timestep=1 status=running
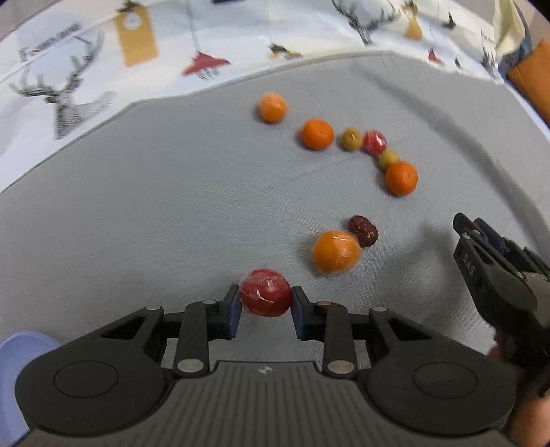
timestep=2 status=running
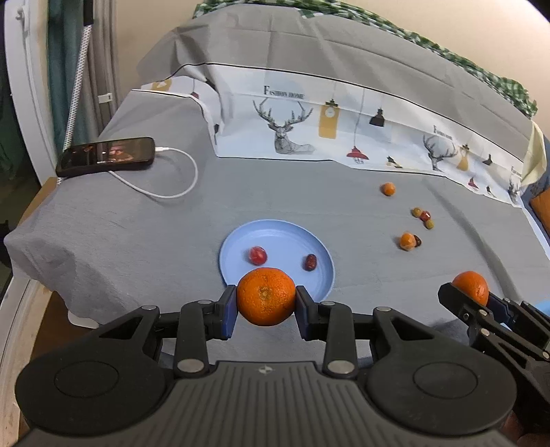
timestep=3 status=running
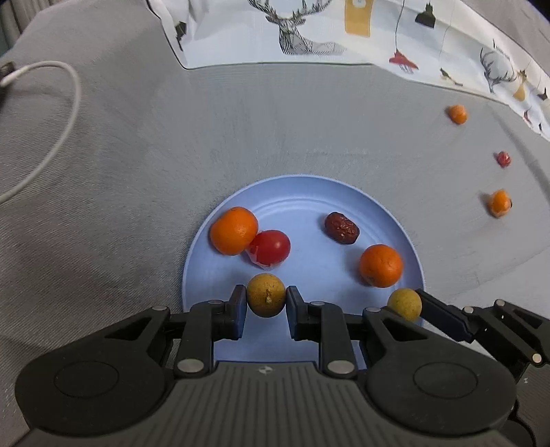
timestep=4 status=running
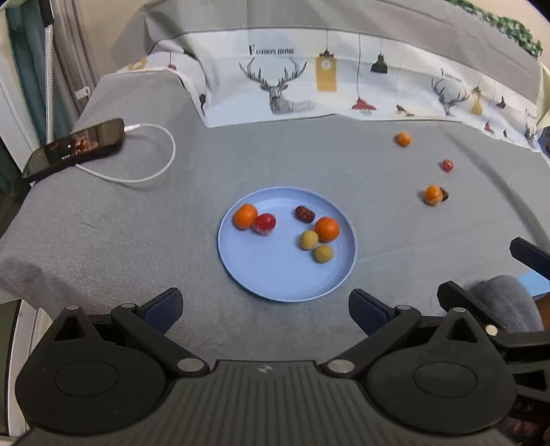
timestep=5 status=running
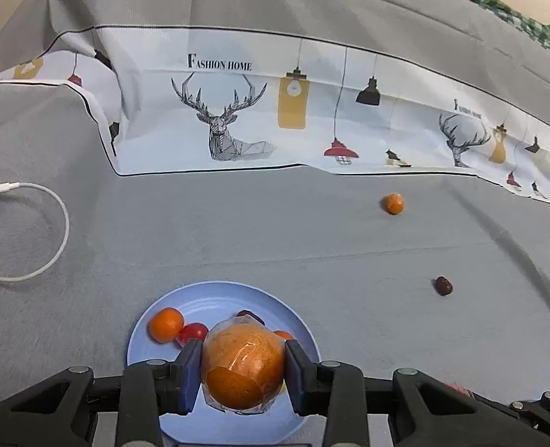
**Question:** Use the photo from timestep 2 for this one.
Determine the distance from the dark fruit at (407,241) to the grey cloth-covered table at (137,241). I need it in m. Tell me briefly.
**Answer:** Roughly 0.527 metres.

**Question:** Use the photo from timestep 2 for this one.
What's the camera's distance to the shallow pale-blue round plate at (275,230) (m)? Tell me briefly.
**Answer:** Looks like 0.491 metres.

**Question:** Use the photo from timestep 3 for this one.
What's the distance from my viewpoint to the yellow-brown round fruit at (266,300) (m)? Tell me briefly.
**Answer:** 0.130 metres, roughly.

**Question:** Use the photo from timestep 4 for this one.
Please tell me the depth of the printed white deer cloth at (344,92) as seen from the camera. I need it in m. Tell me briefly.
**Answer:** Roughly 0.648 metres from the viewpoint.

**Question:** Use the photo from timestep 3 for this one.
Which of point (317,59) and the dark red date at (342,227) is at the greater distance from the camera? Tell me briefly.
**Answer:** Point (317,59), by depth.

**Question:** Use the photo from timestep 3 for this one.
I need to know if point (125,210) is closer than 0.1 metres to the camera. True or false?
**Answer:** false

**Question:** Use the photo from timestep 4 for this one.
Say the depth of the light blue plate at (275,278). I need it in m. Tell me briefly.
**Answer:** It's roughly 0.339 metres from the lens.

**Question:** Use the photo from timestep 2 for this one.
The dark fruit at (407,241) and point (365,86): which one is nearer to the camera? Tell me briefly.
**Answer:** It's the dark fruit at (407,241).

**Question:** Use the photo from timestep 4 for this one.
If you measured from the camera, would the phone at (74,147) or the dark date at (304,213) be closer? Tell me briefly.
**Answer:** I'd say the phone.

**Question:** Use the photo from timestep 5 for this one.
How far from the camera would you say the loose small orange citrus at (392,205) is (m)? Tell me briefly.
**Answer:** It's about 0.609 metres away.

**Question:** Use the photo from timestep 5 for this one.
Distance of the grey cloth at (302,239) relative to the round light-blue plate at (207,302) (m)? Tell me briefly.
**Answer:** 0.188 metres or so.

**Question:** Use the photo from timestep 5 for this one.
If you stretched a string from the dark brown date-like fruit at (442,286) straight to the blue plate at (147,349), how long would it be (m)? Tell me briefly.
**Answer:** Around 0.427 metres.

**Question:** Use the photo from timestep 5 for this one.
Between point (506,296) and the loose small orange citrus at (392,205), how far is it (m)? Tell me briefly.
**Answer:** Straight line: 0.270 metres.

